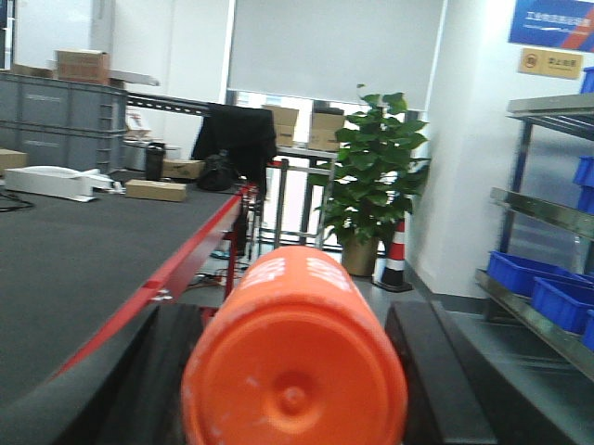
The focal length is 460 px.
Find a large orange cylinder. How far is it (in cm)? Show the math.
Location: (297, 371)
Opposite edges: (196, 345), (392, 345)
Size in pixels = 392 - 196 = 196 px
Actual size ≈ 3.9 cm
Depth = focal length · actual size / size in pixels = 460 · 3.9 / 196 = 9.2 cm
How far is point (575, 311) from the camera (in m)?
2.062
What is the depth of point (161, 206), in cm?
179.0
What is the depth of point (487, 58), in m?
2.769
